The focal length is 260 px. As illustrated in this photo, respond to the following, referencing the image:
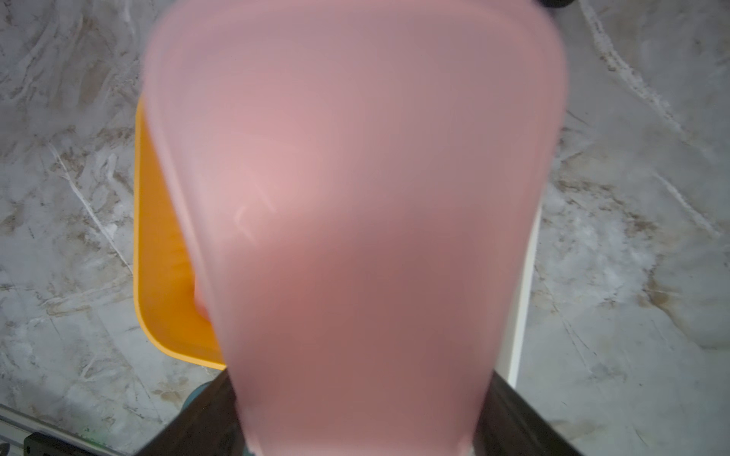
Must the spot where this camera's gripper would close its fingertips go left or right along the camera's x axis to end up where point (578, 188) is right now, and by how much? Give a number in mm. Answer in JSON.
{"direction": "right", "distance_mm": 192}

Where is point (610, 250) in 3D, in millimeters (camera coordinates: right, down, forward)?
(220, 19, 224)

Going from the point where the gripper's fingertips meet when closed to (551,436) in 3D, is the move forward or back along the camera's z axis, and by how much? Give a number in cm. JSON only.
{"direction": "back", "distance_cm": 3.5}

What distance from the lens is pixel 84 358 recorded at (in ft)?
1.11

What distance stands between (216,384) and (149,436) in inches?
15.70

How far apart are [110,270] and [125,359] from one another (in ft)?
0.36

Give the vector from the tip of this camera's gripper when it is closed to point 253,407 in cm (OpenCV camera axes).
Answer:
(-2.7, -0.9, -3.2)

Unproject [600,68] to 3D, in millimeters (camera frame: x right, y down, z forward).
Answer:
(204, -125, 216)

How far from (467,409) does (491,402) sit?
1.3cm

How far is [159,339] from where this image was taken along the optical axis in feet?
0.77

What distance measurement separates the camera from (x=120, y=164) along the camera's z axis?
0.31m

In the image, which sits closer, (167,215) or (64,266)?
(167,215)

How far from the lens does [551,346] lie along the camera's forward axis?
0.24 meters

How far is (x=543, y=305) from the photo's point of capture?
0.777 ft

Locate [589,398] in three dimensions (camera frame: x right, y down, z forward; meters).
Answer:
(0.212, 0.148, 0.236)

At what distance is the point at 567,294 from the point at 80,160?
56.0 cm

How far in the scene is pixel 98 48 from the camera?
0.30 metres

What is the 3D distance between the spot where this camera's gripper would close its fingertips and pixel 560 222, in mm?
231

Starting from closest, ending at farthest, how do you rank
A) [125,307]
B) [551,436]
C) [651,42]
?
1. [551,436]
2. [651,42]
3. [125,307]

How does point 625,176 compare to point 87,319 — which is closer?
point 625,176

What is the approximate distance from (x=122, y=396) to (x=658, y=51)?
2.165ft

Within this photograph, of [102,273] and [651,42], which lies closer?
[651,42]

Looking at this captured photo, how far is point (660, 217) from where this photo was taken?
0.22m

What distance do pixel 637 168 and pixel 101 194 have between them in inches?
22.18

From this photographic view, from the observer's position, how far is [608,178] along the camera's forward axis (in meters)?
0.22

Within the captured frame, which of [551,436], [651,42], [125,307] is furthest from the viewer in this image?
[125,307]

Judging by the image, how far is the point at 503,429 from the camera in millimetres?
71
